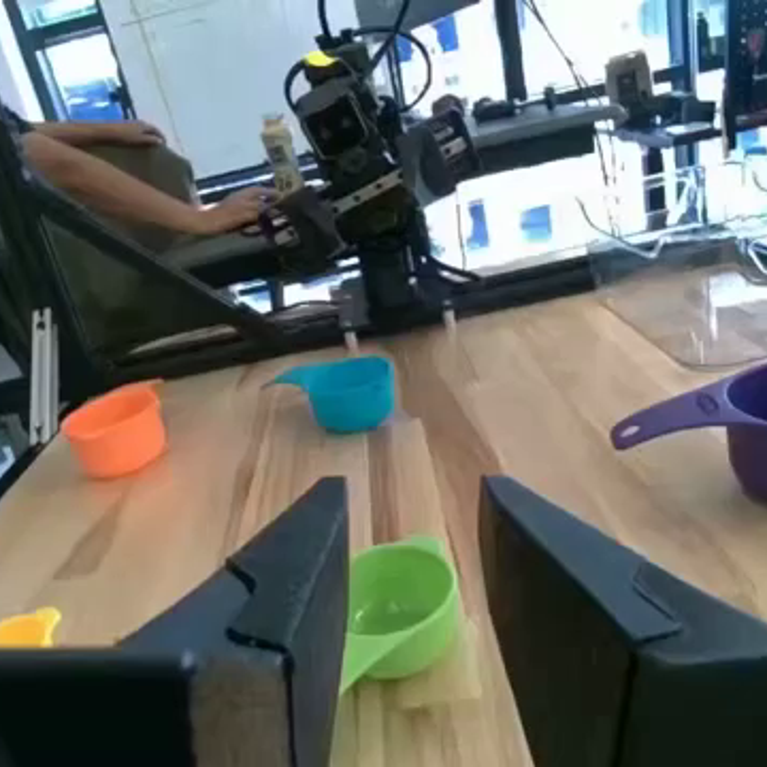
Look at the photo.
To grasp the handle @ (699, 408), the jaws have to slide right.
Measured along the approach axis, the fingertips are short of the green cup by 20 cm.
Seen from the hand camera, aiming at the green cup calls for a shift down.
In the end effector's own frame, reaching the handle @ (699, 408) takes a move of 17 cm right, 9 cm down and 25 cm forward.
